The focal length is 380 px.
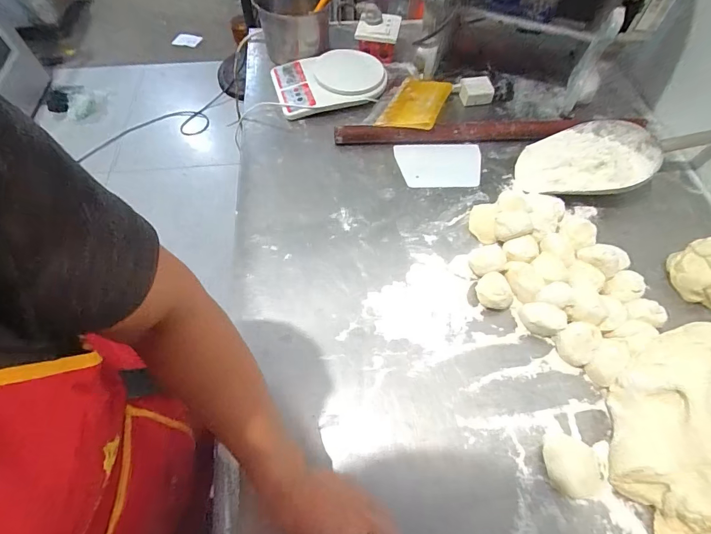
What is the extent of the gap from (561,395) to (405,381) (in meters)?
0.197

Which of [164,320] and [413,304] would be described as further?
[413,304]

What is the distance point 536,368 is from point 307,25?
28.68 inches

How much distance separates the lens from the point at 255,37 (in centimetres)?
86.0

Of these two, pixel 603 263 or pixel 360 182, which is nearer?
pixel 603 263

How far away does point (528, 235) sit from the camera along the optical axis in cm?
55.9

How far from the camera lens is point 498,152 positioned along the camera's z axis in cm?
69.2

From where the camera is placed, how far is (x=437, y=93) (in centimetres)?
71.2

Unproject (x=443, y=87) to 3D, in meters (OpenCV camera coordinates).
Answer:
(0.169, -0.345, 0.730)

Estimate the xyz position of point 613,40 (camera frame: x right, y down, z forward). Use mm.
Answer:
(397, -348, 583)

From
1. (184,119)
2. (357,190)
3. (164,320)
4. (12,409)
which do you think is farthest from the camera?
(184,119)

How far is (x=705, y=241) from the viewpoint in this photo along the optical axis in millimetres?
528

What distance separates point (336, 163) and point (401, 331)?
33.0 centimetres

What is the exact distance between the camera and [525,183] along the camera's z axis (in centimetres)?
63.1

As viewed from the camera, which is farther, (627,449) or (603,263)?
(603,263)

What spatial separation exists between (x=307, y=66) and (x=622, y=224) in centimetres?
64.6

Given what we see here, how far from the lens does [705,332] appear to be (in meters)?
0.447

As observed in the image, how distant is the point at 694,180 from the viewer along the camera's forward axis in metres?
0.652

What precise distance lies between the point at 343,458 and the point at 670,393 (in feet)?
1.222

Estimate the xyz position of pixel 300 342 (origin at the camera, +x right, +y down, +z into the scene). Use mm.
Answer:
(-74, 102, 511)

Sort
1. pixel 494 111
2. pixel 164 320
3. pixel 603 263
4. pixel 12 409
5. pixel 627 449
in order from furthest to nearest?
pixel 494 111, pixel 603 263, pixel 627 449, pixel 164 320, pixel 12 409

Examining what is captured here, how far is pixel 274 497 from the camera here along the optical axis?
32.9 centimetres

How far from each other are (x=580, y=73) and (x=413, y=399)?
630 mm
